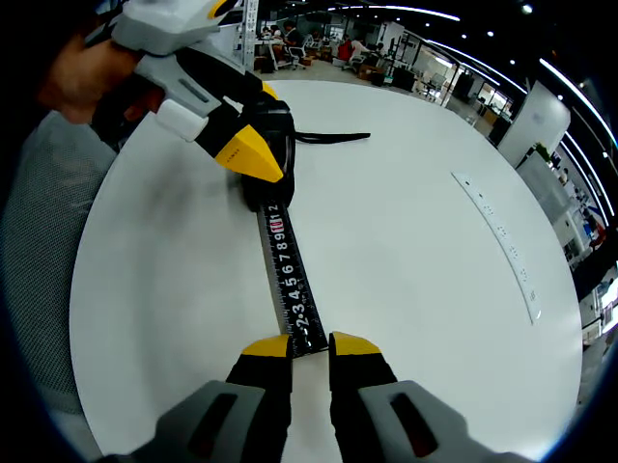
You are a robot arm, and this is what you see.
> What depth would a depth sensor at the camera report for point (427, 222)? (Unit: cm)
20.6
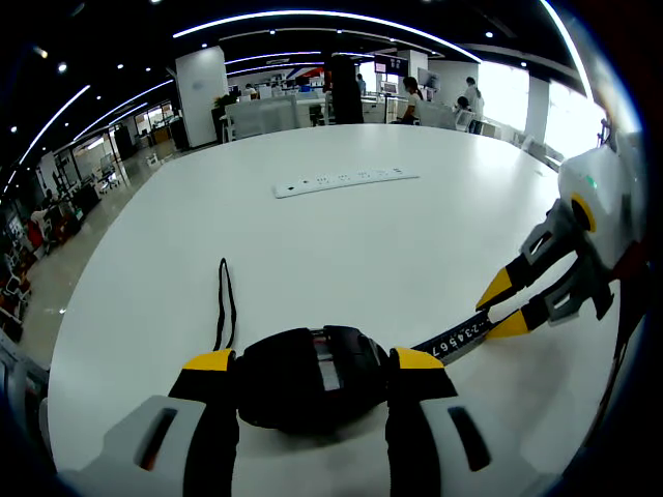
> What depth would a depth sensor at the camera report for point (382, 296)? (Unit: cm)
20.4
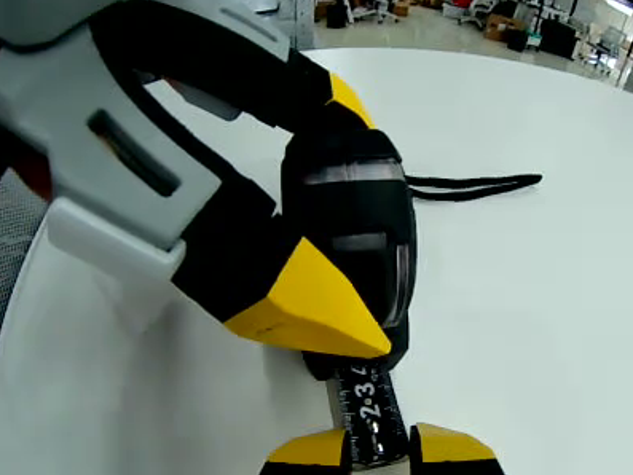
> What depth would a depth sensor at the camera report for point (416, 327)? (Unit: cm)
15.4
